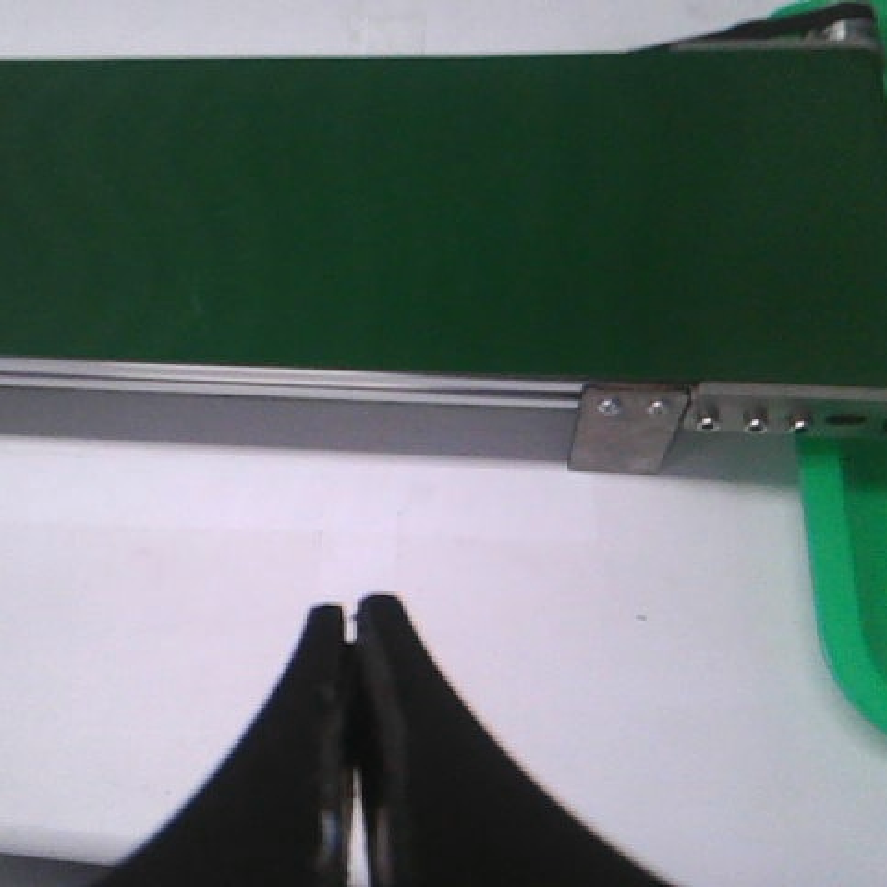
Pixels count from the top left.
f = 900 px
> Which way should the wrist camera pan, left or right, to push the glossy green tray seen at column 873, row 494 out of the image soonest?
Left.
> If the gripper moved sideways into the metal bracket seen at column 625, row 425, which side of the gripper, right or left, would trail behind the contact, as the camera sees it?
Left.
> If one arm comes in from the left edge of the photo and another from the right, which arm is nearer to the metal bracket seen at column 625, row 425, left or right?
Right.
